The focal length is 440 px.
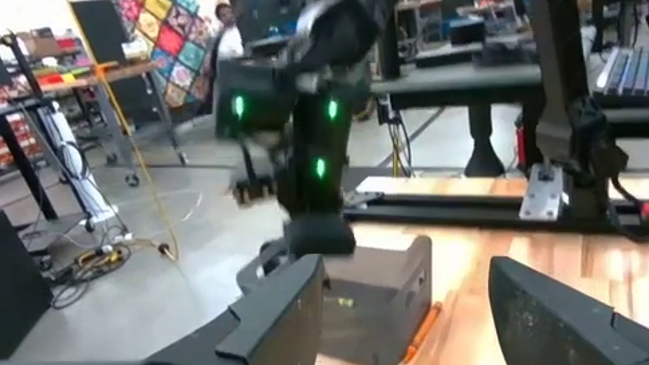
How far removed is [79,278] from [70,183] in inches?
34.66

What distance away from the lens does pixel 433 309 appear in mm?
478

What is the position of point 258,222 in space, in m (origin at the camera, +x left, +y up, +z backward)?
(0.419, -0.256, -2.843)

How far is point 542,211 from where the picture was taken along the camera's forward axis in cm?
57.4

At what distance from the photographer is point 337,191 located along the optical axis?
17.21 inches

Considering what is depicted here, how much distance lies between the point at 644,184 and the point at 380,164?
8.719 ft

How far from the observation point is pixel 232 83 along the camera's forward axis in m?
0.382

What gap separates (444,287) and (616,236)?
23.7 centimetres

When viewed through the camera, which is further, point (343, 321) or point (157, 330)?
point (157, 330)

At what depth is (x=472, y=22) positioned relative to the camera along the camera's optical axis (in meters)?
1.220

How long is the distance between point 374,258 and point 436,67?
694mm

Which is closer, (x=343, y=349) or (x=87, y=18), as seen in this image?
(x=343, y=349)

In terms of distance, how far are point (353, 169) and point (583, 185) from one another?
2.765 m

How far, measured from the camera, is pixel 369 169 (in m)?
3.228

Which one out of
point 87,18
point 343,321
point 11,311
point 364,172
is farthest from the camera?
point 87,18

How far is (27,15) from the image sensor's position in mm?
5072

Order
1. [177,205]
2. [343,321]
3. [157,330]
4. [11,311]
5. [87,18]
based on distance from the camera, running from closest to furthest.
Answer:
[343,321] < [157,330] < [11,311] < [177,205] < [87,18]

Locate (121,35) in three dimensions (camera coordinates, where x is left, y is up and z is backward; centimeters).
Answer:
(183.7, 133.4, -419.2)

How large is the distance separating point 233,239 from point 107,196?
74.16 inches

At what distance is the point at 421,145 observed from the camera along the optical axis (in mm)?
3444

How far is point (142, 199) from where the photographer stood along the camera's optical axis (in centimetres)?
374.6

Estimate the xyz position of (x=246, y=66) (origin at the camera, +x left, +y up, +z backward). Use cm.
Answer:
(6.7, 10.0, -38.9)
